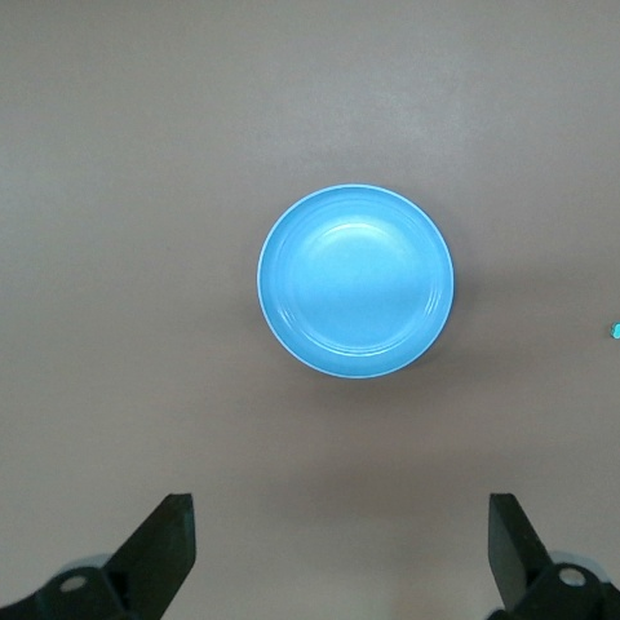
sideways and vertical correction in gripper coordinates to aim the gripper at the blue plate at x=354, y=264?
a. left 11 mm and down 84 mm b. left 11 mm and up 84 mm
b

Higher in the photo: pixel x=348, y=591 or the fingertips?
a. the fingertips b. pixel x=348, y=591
a

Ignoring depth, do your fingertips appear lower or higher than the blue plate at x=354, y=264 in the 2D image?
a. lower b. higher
a

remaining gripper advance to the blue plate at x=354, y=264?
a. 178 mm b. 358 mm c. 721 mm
b

